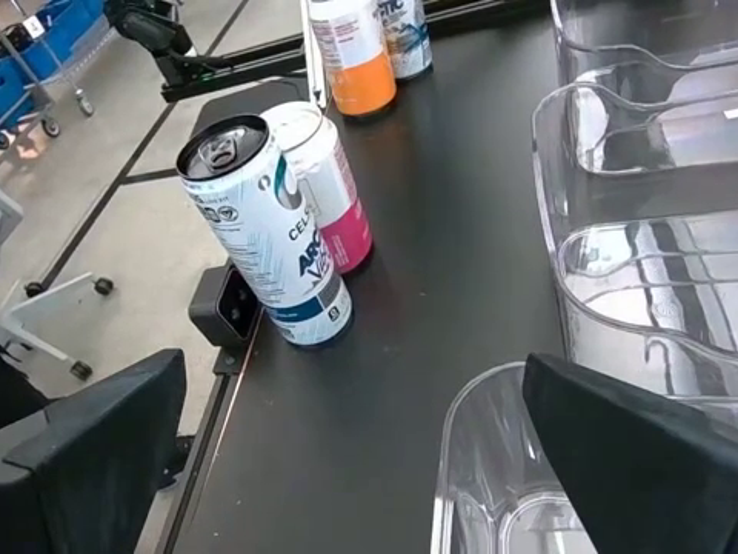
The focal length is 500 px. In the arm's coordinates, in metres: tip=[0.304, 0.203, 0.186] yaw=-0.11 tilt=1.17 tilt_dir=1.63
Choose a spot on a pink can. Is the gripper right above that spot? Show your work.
Pink can: at (305, 133)
Where the gripper would land: (439, 502)
Gap right in the picture ≈ -0.037 m
Gap up in the picture ≈ 0.220 m
Picture right, in the arm's axes = (cos(yaw), sin(yaw)) = (cos(-0.11), sin(-0.11)) = (0.994, -0.110)
Picture up, in the arm's axes = (-sin(yaw), cos(yaw)) = (0.110, 0.994)
Move = gap right × picture right + gap up × picture up = -0.037 × (0.994, -0.110) + 0.220 × (0.110, 0.994) = (-0.013, 0.223) m
Target = tip + move = (0.304, 0.203) + (-0.013, 0.223) = (0.291, 0.426) m
Distance to move = √((-0.013)² + 0.223²) = 0.223 m
Lined up (within 0.02 m)? 0.223 ≥ 0.02, so no
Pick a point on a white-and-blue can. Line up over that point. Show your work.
White-and-blue can: at (237, 177)
Where the gripper would land: (439, 502)
Gap right in the picture ≈ -0.064 m
Gap up in the picture ≈ 0.151 m
Picture right, in the arm's axes = (cos(yaw), sin(yaw)) = (cos(-0.11), sin(-0.11)) = (0.994, -0.110)
Picture up, in the arm's axes = (-sin(yaw), cos(yaw)) = (0.110, 0.994)
Move = gap right × picture right + gap up × picture up = -0.064 × (0.994, -0.110) + 0.151 × (0.110, 0.994) = (-0.047, 0.157) m
Target = tip + move = (0.304, 0.203) + (-0.047, 0.157) = (0.257, 0.360) m
Distance to move = √((-0.047)² + 0.157²) = 0.164 m
Lined up before the move (within 0.02 m)? 0.164 ≥ 0.02, so no
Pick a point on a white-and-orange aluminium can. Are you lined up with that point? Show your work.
White-and-orange aluminium can: at (346, 25)
Where the gripper would land: (439, 502)
Gap right in the picture ≈ -0.005 m
Gap up in the picture ≈ 0.426 m
Picture right, in the arm's axes = (cos(yaw), sin(yaw)) = (cos(-0.11), sin(-0.11)) = (0.994, -0.110)
Picture up, in the arm's axes = (-sin(yaw), cos(yaw)) = (0.110, 0.994)
Move = gap right × picture right + gap up × picture up = -0.005 × (0.994, -0.110) + 0.426 × (0.110, 0.994) = (0.042, 0.424) m
Target = tip + move = (0.304, 0.203) + (0.042, 0.424) = (0.346, 0.627) m
Distance to move = √(0.042² + 0.424²) = 0.426 m
Lined up (within 0.02 m)? 0.426 ≥ 0.02, so no
